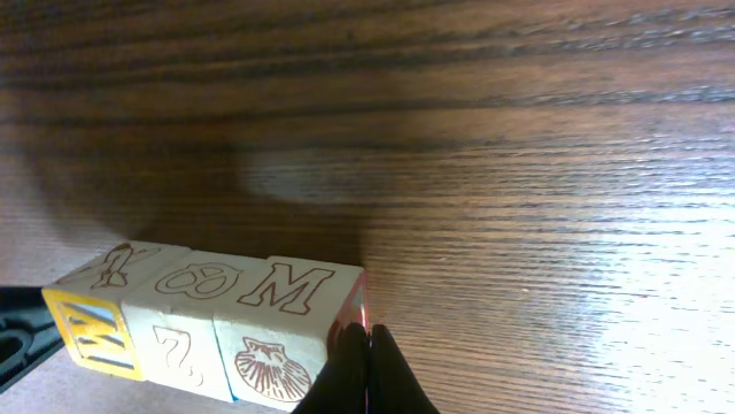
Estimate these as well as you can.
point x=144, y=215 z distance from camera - 12.9 centimetres
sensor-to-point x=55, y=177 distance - 13.6 centimetres
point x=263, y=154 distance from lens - 10.6 centimetres
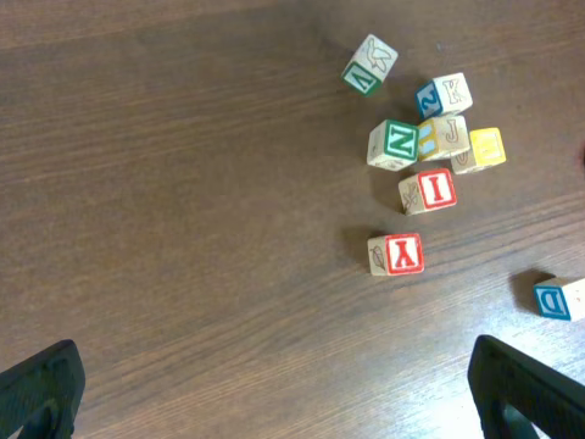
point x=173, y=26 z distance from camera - 32.0 centimetres
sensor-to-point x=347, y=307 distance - 32.2 centimetres
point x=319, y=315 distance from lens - 31.5 centimetres
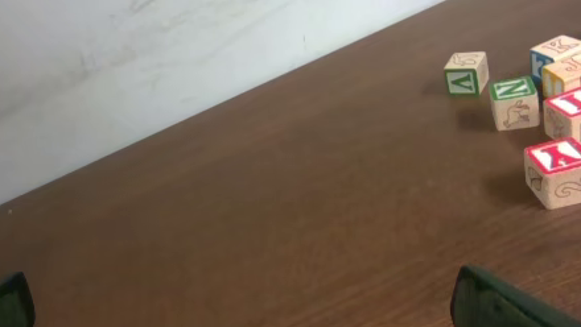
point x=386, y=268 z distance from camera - 30.7 centimetres
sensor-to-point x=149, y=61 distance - 58.0 centimetres
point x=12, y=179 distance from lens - 62.1 centimetres
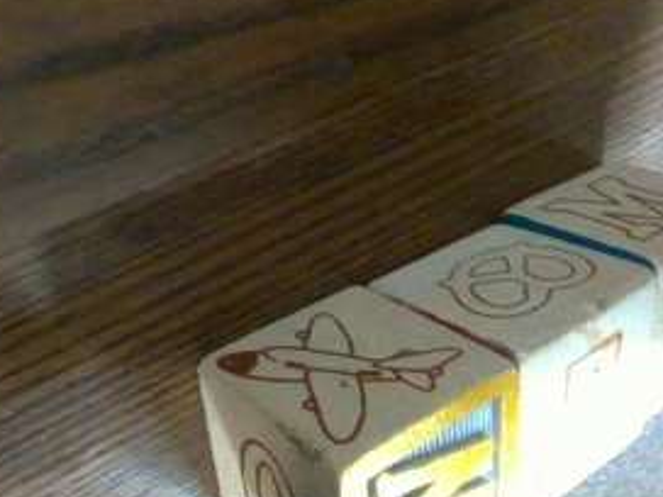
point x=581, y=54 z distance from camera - 14.4 centimetres
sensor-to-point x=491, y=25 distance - 12.8 centimetres
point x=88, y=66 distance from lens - 8.8 centimetres
